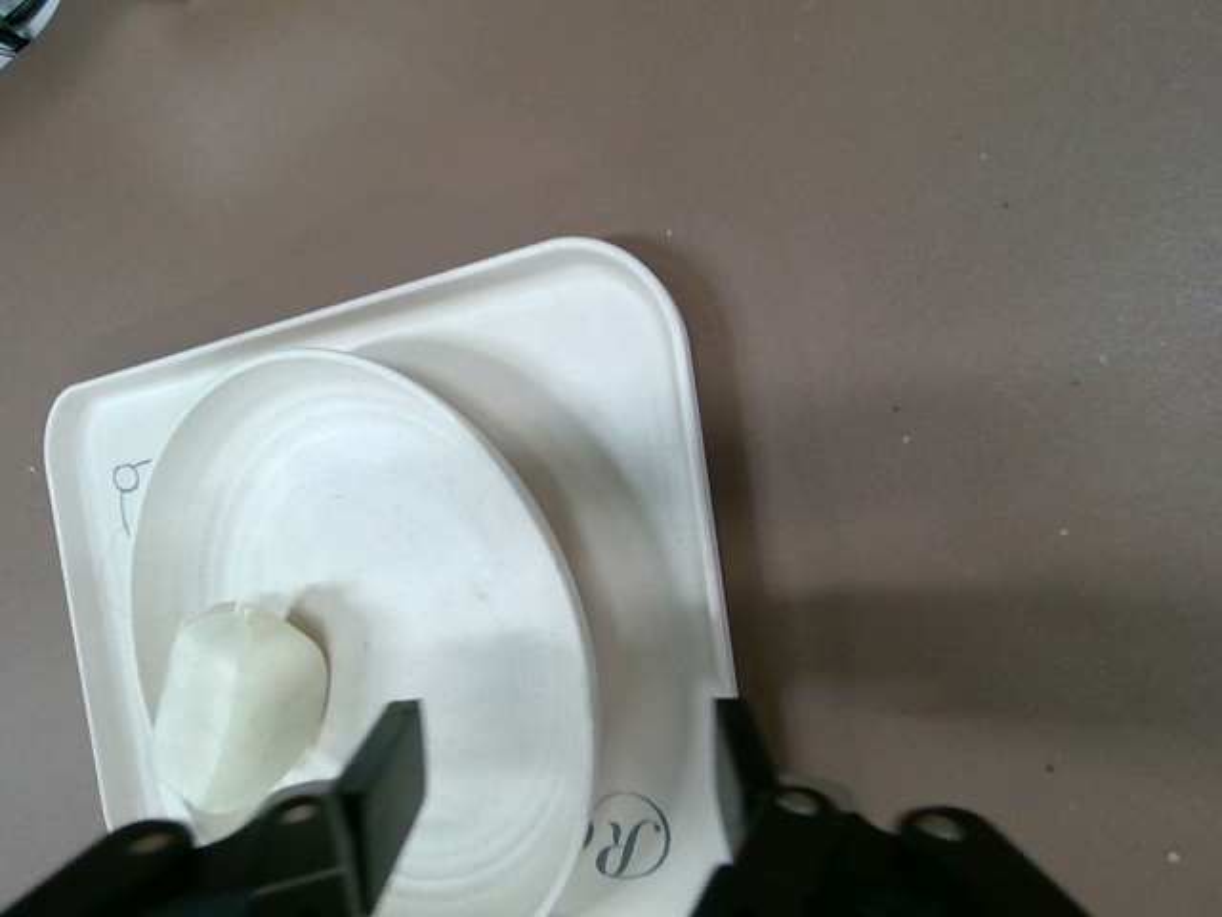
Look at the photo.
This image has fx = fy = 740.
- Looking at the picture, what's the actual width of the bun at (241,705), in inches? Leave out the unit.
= 2.0
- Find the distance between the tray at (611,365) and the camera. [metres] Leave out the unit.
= 0.202
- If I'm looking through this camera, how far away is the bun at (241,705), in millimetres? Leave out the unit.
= 232
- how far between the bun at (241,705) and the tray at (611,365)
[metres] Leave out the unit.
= 0.159
